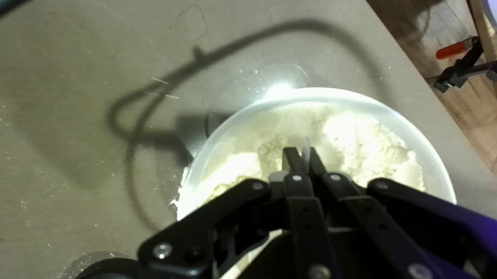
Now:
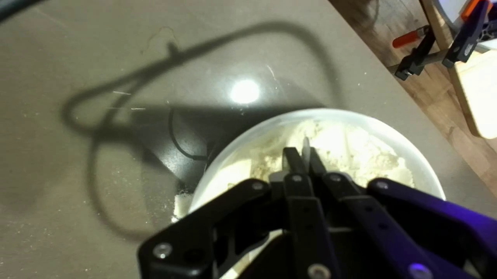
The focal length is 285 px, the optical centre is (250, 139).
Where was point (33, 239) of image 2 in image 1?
[55, 190]
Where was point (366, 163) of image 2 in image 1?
[375, 154]
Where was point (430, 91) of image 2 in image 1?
[477, 113]
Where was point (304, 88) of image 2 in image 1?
[324, 77]
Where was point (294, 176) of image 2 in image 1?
on the gripper
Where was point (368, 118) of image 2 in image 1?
[380, 106]
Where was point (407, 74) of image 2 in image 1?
[448, 86]
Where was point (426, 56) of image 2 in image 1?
[471, 68]
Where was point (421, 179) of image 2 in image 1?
[430, 175]
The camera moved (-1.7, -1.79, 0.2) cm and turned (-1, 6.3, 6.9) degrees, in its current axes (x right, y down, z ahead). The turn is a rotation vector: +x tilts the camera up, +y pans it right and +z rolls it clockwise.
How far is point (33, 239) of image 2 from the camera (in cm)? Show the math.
In image 1: (55, 190)
Lens distortion: small
With the camera's turn undone = (55, 190) rotated by (1, -6.3, -6.9) degrees = (14, 216)
Shift in y = 216 - 239 = -23 px
Pixels from centre = 216 - 139 = 77 px
Depth = (focal length * move down - pixels from centre * move ahead) / shift = (285 * (-1.79) - 77 * 0.2) / (-23) = (-510.15 - 15.4) / (-23) = -525.55 / (-23) = 22.8 cm
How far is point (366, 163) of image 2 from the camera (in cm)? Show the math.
In image 1: (375, 154)
Lens distortion: small
With the camera's turn undone = (375, 154) rotated by (1, -6.3, -6.9) degrees = (340, 136)
Shift in y = 136 - 163 = -27 px
Pixels from centre = 136 - 139 = -3 px
Depth = (focal length * move down - pixels from centre * move ahead) / shift = (285 * (-1.79) - (-3) * 0.2) / (-27) = (-510.15 - (-0.6)) / (-27) = -509.55 / (-27) = 18.9 cm
